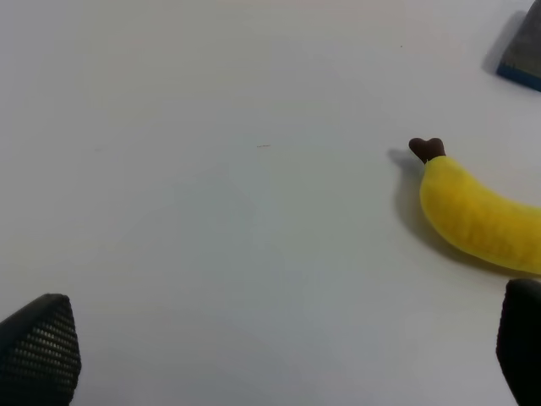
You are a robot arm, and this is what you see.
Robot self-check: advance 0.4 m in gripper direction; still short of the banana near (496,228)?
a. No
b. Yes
a
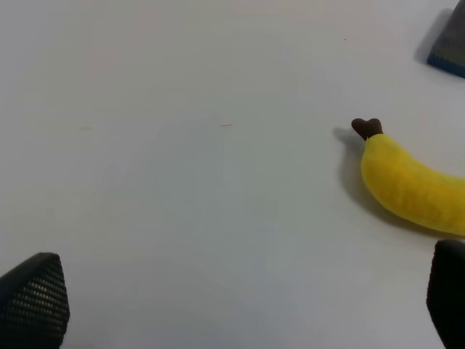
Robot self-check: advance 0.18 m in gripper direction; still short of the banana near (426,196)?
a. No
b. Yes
b
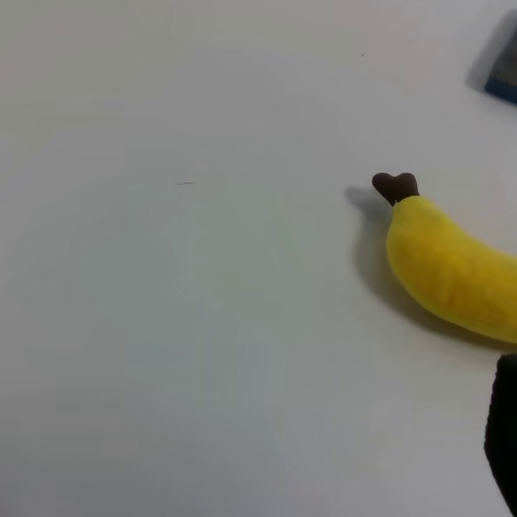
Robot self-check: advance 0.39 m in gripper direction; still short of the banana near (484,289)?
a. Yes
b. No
b
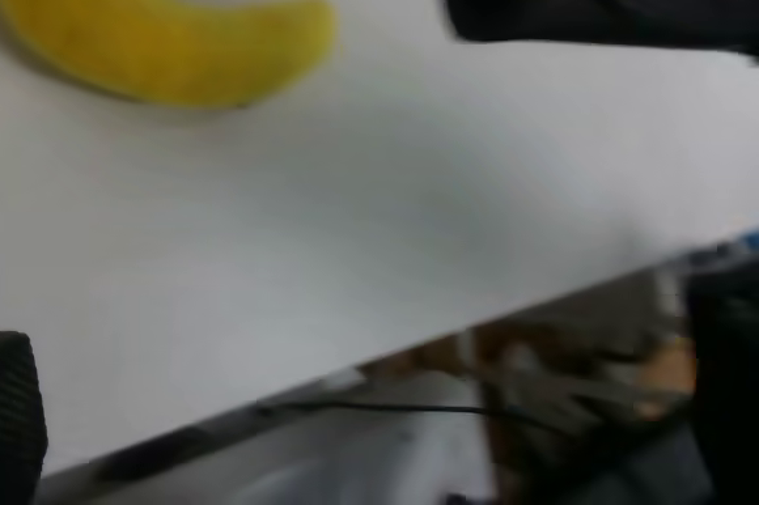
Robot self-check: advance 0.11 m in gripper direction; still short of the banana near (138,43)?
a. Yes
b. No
a
